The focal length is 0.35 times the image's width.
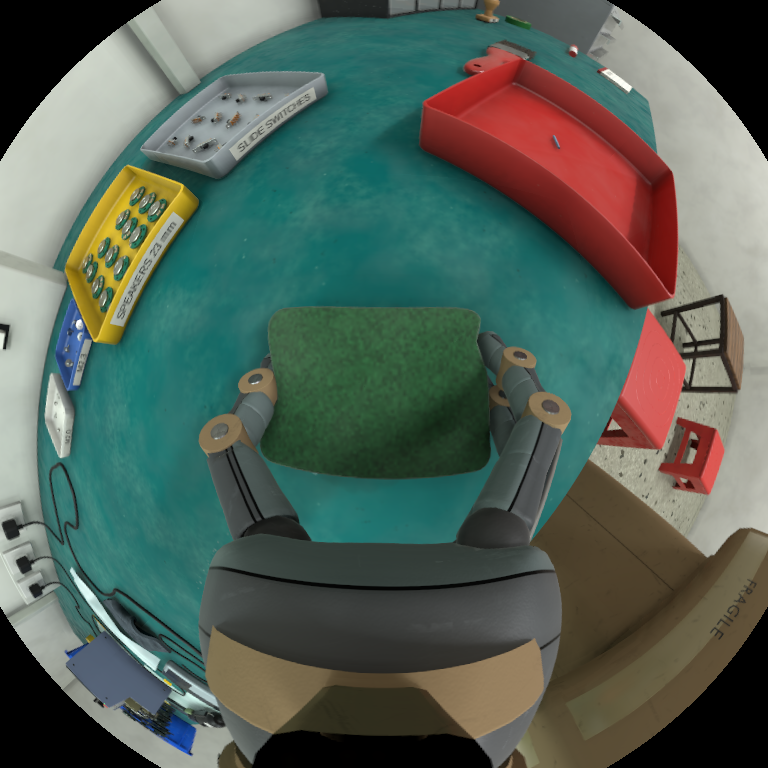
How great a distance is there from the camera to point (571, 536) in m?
0.224

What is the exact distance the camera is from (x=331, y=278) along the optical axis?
0.429 ft

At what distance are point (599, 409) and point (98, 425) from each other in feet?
1.259

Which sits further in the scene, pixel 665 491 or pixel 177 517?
pixel 665 491

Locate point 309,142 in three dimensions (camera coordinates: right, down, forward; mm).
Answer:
(-54, -174, 132)

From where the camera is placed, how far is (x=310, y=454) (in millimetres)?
98

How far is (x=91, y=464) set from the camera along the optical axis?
0.136 metres

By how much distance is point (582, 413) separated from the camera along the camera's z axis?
12.7cm

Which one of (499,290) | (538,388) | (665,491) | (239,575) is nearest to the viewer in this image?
(239,575)

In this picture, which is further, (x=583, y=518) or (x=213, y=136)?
(x=583, y=518)

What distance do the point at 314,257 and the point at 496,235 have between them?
0.104 metres

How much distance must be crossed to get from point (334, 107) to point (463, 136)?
12.6 cm

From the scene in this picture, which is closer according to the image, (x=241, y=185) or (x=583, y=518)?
(x=241, y=185)

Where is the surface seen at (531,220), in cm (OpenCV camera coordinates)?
(9.3, -10.3, 12.8)

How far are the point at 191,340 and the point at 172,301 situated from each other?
3.7 centimetres

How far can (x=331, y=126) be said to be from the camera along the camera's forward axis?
13.2cm

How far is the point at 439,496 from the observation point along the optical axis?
0.424 feet

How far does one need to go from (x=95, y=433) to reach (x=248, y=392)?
8.54 inches

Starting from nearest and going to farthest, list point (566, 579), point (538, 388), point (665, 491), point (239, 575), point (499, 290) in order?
1. point (239, 575)
2. point (538, 388)
3. point (499, 290)
4. point (566, 579)
5. point (665, 491)

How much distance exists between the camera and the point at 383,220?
13.0cm

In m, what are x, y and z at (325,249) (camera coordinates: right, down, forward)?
(-0.032, -0.073, 0.131)

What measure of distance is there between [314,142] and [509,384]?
0.664 feet

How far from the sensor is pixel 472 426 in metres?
0.097
